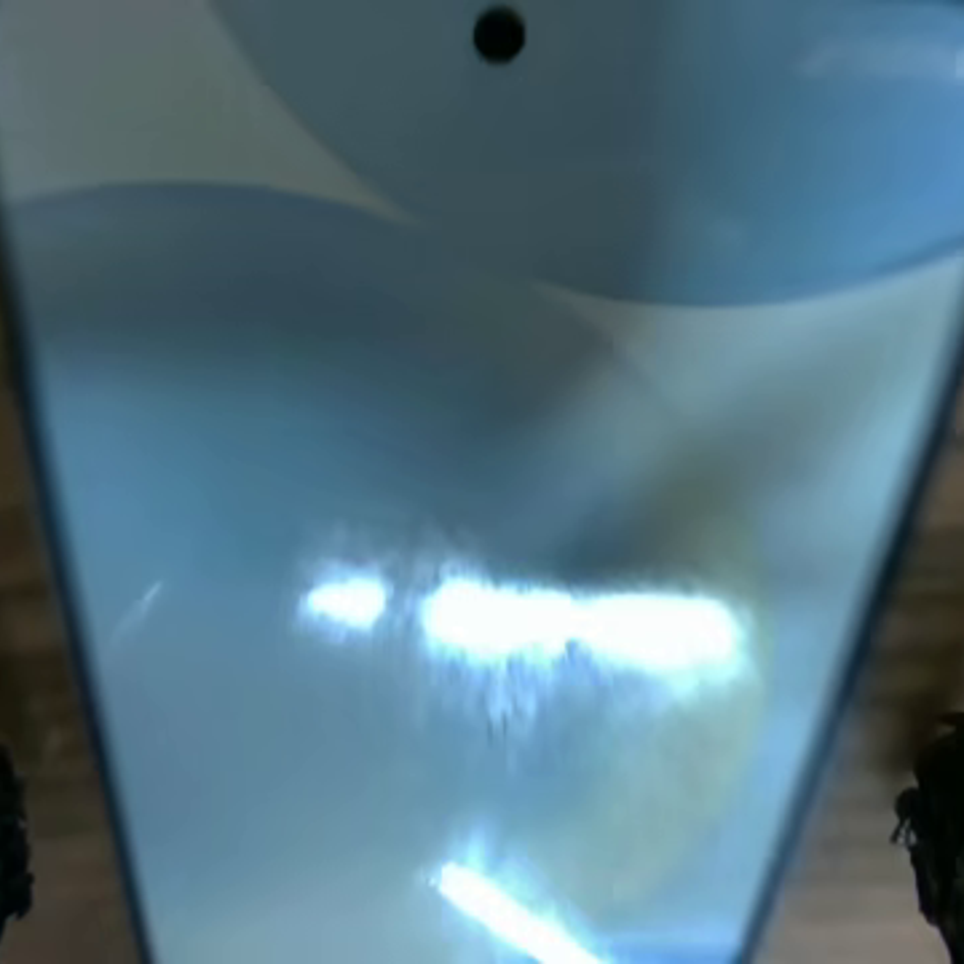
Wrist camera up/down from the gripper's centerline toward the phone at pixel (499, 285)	up
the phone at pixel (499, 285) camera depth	2.8 inches
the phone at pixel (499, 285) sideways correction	right 0.2 inches
